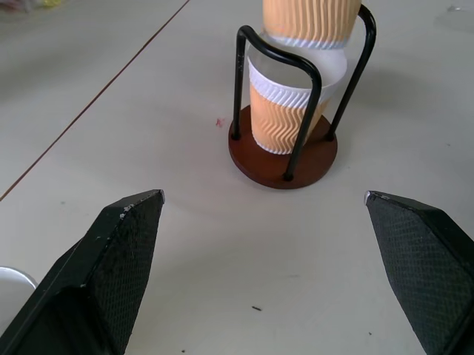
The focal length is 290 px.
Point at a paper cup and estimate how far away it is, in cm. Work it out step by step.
Position in the image: (306, 24)
Edges: (264, 24), (353, 24)
Size in the image = 353 − 264 = 89 px
True size ≈ 5.4 cm
Distance = focal length × true size ÷ size in the image = 290 × 5.4 ÷ 89 = 17.6 cm
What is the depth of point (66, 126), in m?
0.287
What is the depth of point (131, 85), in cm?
31.8
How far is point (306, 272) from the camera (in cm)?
22.1
